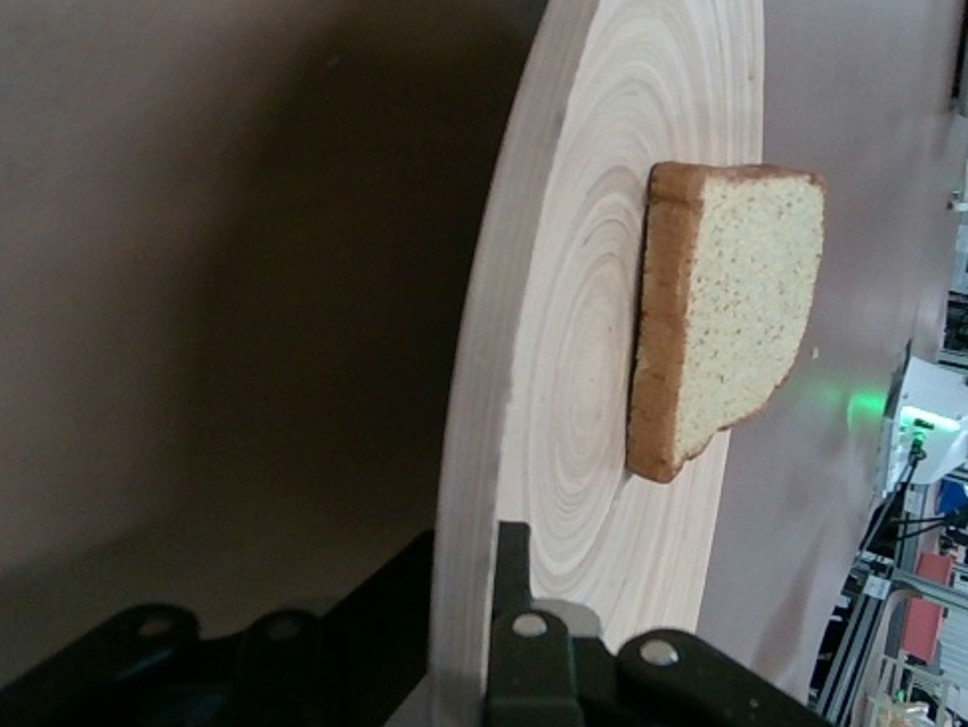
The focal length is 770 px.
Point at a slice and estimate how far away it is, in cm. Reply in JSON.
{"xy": [733, 245], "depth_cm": 25.5}
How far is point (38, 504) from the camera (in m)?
0.14
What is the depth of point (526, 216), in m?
0.11
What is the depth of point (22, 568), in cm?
13.5
